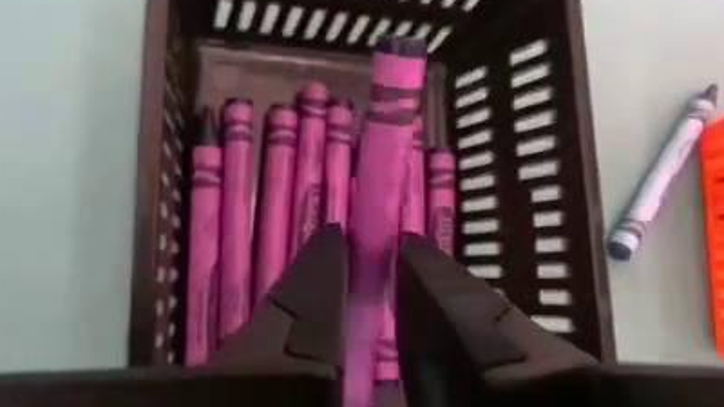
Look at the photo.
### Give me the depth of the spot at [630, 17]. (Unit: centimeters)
23.9 centimeters

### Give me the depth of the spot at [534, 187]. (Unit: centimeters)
16.2 centimeters

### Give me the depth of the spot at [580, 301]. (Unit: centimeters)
15.0 centimeters

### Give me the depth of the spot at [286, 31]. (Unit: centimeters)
17.2 centimeters

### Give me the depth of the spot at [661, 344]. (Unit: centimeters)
21.9 centimeters

